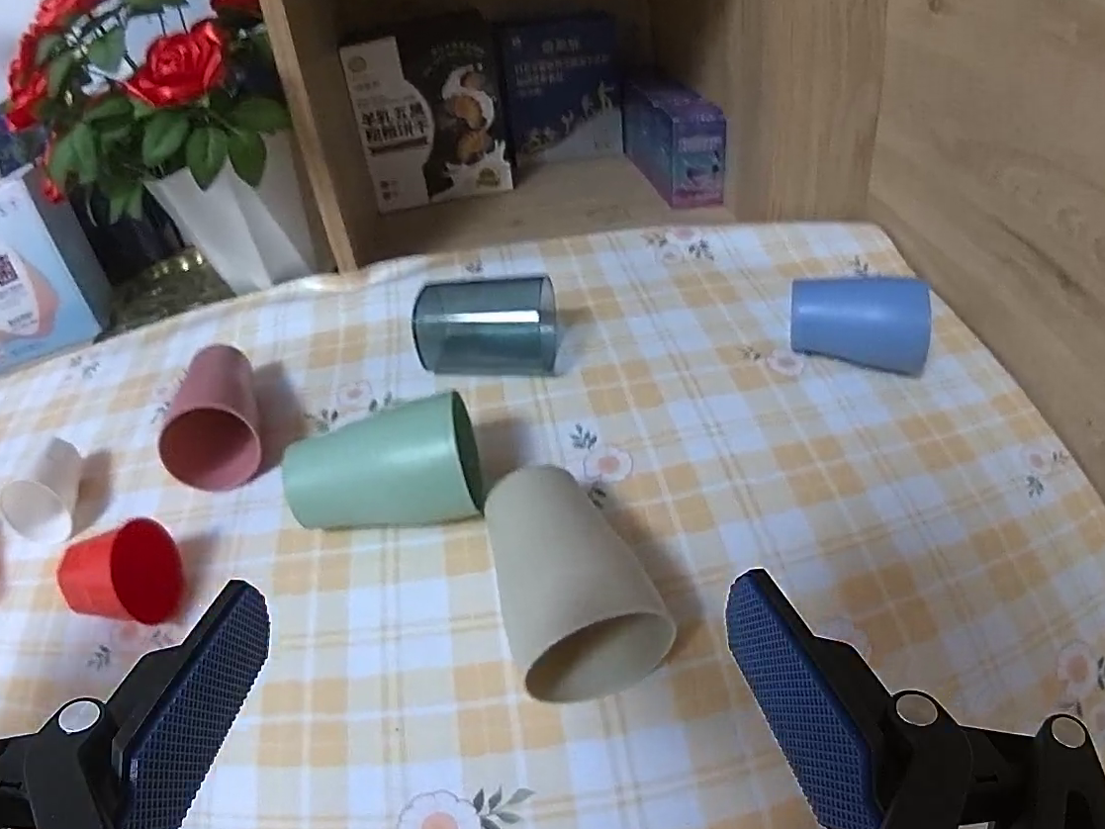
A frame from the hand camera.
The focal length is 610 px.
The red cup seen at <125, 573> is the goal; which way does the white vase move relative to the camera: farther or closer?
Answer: Closer.
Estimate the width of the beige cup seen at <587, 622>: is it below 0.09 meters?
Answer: Yes.
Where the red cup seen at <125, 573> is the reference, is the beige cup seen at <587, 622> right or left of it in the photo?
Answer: Right.
